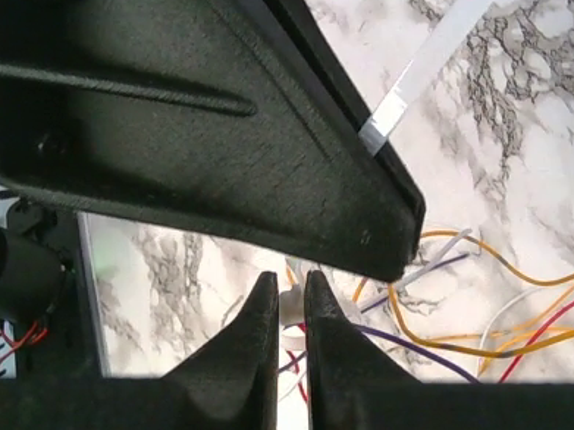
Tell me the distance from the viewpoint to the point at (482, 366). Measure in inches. 11.3in
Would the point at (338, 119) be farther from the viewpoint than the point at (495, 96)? no
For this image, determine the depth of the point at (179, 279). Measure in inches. 15.8in
